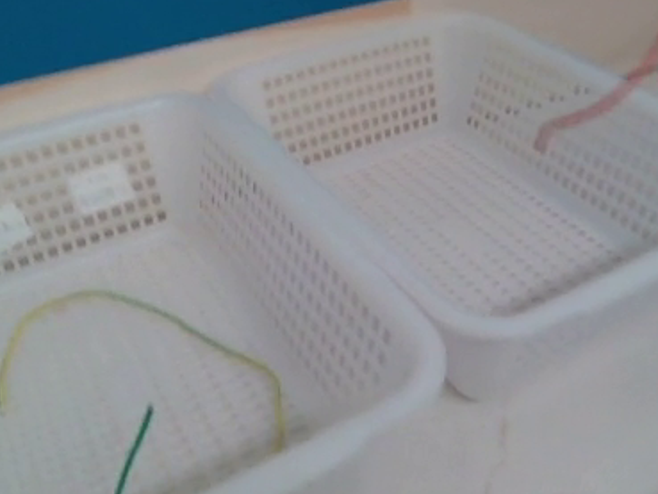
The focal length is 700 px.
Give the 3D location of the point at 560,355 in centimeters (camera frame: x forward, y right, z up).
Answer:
(42.2, 14.3, -6.7)

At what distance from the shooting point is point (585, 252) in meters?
0.510

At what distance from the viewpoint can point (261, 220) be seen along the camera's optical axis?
1.476 ft

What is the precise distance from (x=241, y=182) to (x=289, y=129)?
135 mm

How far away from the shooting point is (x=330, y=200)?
0.411m

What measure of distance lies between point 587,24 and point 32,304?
0.593 m

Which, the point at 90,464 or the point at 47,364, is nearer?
the point at 90,464

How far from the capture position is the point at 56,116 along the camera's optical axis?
1.741 feet

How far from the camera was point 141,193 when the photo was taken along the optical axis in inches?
21.35

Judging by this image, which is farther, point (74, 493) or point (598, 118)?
point (598, 118)

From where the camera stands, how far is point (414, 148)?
2.086 ft

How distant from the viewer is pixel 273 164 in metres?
0.444

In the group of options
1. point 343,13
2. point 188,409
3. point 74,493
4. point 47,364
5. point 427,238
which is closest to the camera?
point 74,493

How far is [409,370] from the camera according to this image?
315mm

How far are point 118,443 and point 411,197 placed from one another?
0.980 feet

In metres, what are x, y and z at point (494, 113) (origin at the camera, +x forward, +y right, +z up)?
(0.616, 0.146, 0.117)

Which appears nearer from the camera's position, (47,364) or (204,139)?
(47,364)

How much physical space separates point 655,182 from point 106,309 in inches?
15.62

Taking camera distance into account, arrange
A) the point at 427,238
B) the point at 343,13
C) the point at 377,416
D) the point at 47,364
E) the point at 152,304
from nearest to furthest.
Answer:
the point at 377,416
the point at 47,364
the point at 152,304
the point at 427,238
the point at 343,13

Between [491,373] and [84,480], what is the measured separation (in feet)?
0.754

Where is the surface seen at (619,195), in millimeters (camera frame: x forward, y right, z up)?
(516, 219, 39)

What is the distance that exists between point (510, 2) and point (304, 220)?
0.389 metres

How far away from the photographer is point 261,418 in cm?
40.9
